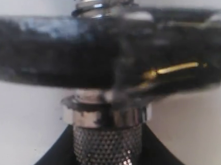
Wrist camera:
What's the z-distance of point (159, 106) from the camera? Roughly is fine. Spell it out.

six inches

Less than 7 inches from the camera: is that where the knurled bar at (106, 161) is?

yep

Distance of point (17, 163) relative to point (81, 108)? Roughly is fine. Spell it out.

three inches

